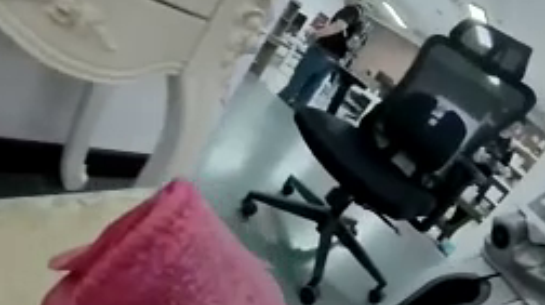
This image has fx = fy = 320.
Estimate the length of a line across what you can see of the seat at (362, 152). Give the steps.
Actual size ≈ 56.4 cm
Opposite edges: (310, 111), (434, 208)
Size in pixels = √((434 - 310)² + (208 - 111)²) = 157 px
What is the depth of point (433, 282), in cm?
21.1
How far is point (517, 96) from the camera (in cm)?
109.4
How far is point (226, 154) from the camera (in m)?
1.59
